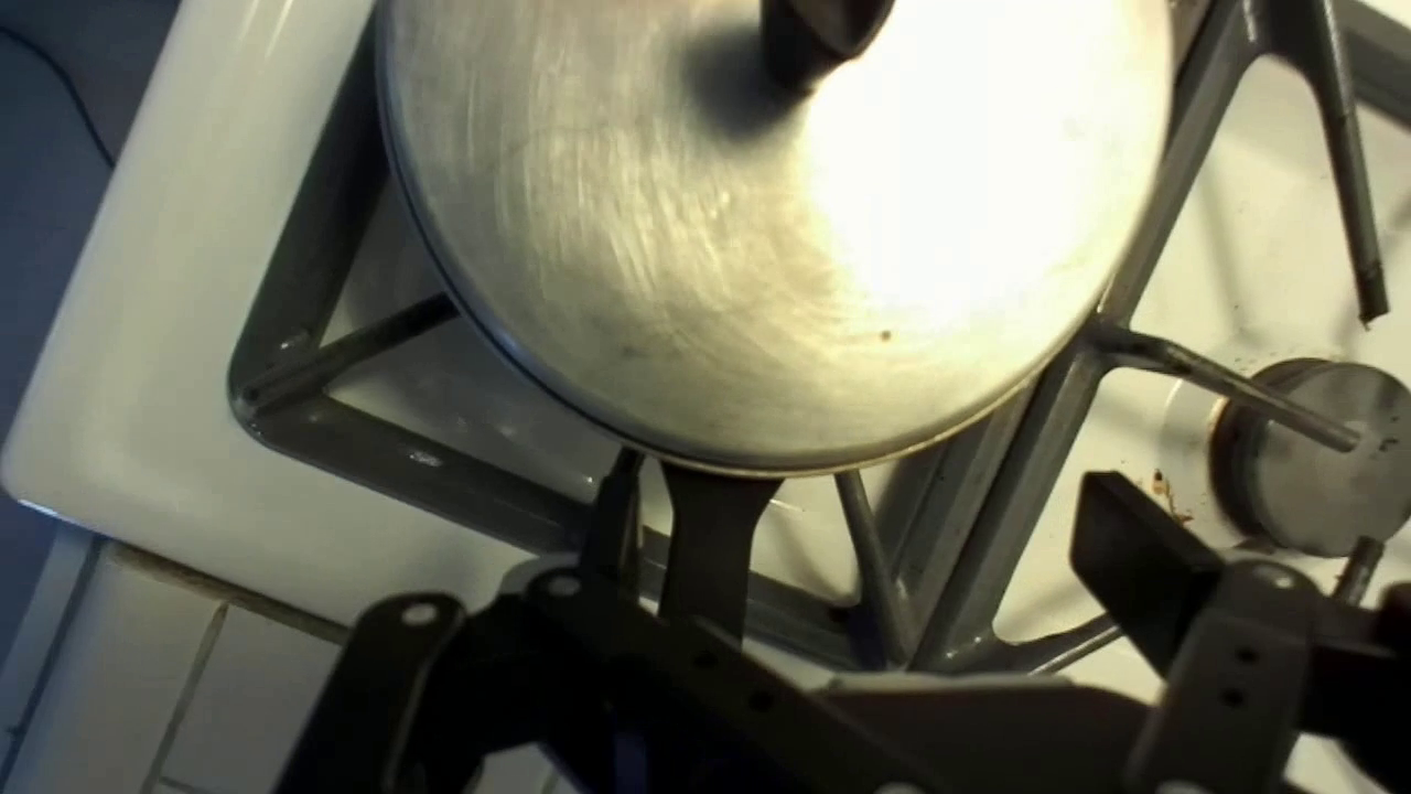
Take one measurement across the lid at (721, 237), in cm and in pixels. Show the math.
True size ≈ 13.8 cm
Edge pixels: (426, 237), (1129, 237)
Size in the image = 1129 - 426 = 703 px
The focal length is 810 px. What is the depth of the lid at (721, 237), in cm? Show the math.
Depth = focal length × true size / size in the image = 810 × 13.8 / 703 = 15.9 cm
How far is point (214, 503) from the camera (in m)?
0.243
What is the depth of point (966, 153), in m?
0.156
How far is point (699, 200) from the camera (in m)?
0.153
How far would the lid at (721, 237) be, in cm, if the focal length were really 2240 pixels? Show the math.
Depth = focal length × true size / size in the image = 2240 × 13.8 / 703 = 44.0 cm
